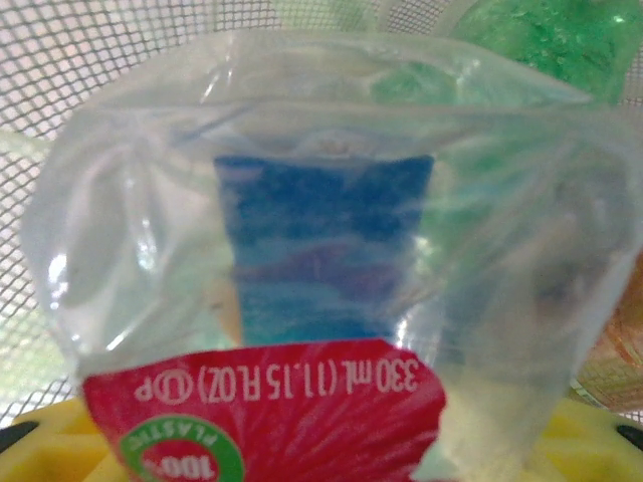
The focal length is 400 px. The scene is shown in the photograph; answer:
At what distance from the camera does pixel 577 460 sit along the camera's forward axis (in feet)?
0.191

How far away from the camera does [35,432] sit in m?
0.061

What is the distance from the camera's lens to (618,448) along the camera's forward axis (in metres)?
0.058

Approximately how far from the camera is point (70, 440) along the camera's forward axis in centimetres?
5.9

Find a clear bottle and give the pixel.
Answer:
(322, 251)
